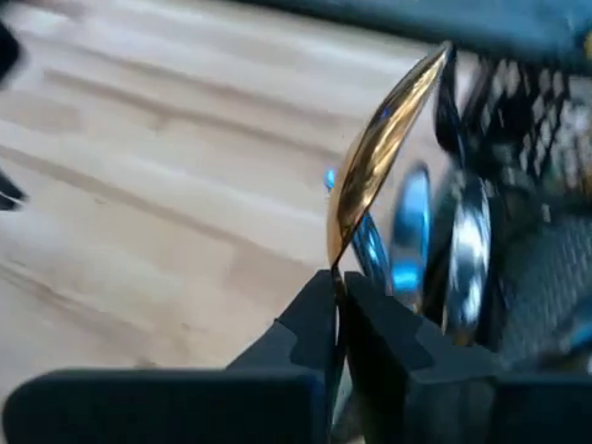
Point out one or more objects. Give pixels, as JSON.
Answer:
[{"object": "gold utensil", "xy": [385, 136]}, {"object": "caddy", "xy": [577, 247]}]

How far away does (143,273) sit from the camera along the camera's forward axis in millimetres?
345

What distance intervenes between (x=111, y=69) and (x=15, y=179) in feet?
0.544

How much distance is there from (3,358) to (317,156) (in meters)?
0.313

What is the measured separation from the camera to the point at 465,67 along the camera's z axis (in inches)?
17.36

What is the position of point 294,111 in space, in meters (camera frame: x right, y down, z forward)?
(-0.002, -0.117, 0.426)

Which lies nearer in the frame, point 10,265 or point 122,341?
point 122,341

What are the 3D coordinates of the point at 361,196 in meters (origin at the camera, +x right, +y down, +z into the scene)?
(0.017, -0.007, 0.105)

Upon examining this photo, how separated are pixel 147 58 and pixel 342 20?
240mm

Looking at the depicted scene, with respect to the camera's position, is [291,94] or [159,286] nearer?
[159,286]

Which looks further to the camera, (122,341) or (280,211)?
(280,211)

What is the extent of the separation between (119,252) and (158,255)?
3.6 centimetres

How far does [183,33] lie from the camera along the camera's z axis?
1.631 ft

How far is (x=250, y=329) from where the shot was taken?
1.037 ft

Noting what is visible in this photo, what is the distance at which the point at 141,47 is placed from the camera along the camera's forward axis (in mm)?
488

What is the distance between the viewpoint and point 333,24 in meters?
0.491

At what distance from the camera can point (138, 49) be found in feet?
1.592

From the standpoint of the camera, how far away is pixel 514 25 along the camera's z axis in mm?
455
